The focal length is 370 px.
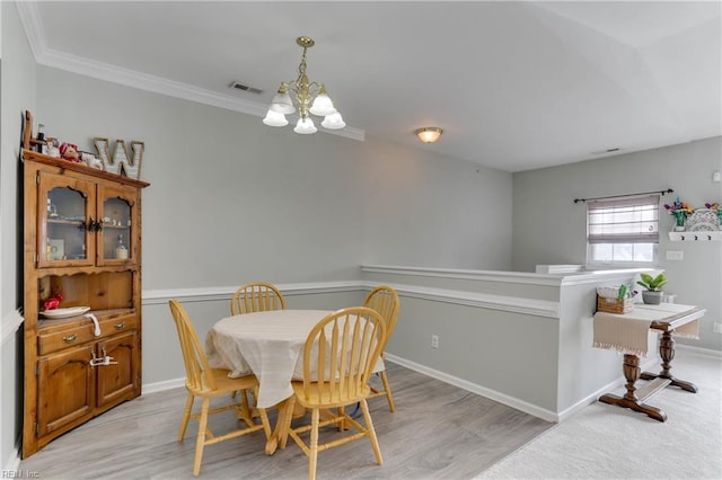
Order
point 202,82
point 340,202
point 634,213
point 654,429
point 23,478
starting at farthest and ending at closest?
point 634,213 > point 340,202 > point 202,82 > point 654,429 > point 23,478

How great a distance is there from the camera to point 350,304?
14.3 ft

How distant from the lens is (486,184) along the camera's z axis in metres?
6.10

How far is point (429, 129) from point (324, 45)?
6.26 feet

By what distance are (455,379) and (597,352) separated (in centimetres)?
117

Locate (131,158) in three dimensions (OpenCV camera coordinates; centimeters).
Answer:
(-185, -66, 299)

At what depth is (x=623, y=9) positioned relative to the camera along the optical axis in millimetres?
2178

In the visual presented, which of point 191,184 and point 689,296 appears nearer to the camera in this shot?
point 191,184

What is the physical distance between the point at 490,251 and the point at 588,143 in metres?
2.16

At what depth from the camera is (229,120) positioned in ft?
11.5

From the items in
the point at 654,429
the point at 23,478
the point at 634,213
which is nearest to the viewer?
the point at 23,478

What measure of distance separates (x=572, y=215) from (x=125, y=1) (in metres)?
5.99

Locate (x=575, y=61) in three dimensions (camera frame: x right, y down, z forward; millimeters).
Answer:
(1579, -1313, 2729)

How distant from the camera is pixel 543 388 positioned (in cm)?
272

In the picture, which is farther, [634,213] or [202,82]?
[634,213]

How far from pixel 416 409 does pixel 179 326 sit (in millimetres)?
1815

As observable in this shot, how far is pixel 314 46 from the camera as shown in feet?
8.43

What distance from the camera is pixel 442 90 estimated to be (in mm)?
3258

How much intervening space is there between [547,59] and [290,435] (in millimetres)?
3111

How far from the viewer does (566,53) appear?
8.60 ft

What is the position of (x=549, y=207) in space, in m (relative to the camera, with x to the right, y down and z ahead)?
(3.07, -0.52, 6.04)

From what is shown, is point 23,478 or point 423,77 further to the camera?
point 423,77

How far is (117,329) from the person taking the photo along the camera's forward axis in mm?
2719
